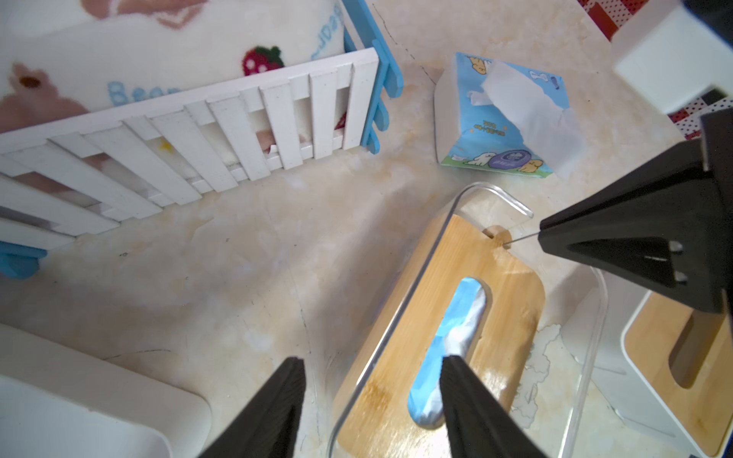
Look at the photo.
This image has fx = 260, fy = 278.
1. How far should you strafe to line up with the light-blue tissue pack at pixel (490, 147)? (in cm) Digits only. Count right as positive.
11.7
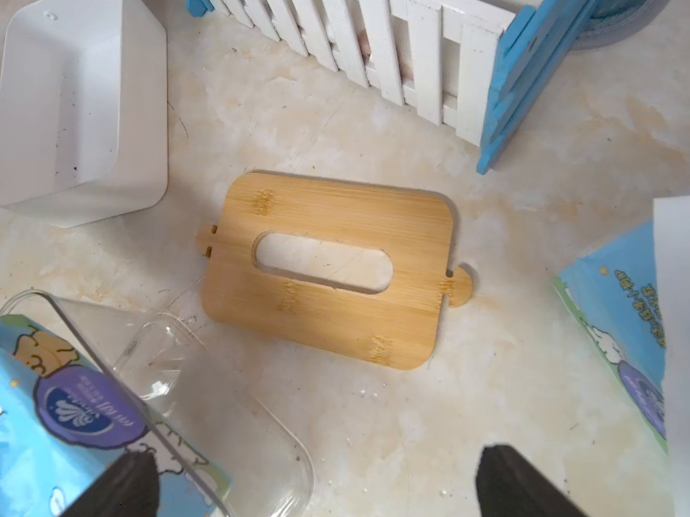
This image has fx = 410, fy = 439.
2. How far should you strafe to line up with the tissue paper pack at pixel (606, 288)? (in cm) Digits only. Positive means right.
13.8
